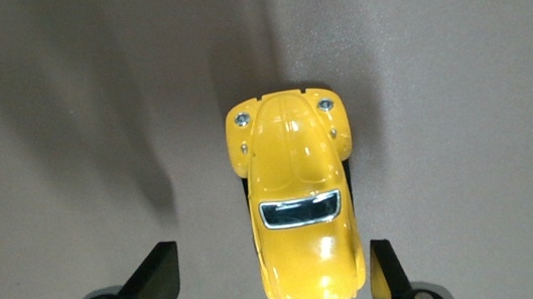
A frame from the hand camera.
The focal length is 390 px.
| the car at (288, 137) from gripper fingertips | 2.1 inches |
